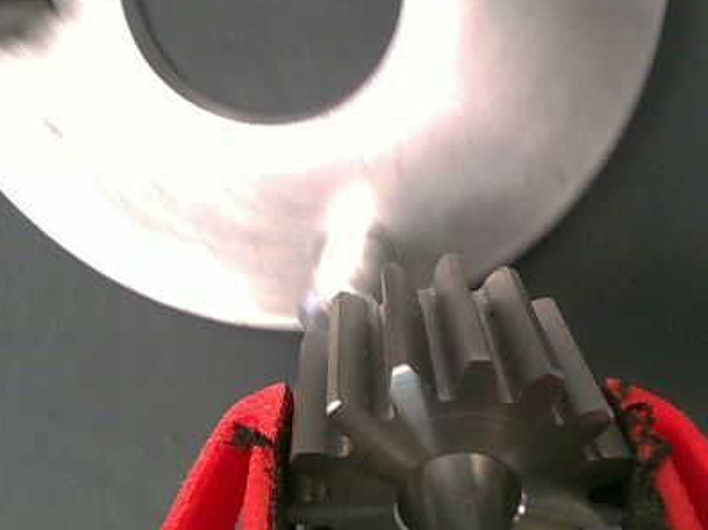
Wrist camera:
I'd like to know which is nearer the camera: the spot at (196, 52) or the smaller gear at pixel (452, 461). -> The smaller gear at pixel (452, 461) is the nearer one.
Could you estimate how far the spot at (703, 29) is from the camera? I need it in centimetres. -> About 12.3 centimetres.
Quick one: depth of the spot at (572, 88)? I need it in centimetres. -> It's 12.6 centimetres away.
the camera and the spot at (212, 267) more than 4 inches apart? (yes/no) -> yes
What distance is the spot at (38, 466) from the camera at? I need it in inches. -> The spot at (38, 466) sits about 7.7 inches away.
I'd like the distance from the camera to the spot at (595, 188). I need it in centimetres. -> 13.9 centimetres.
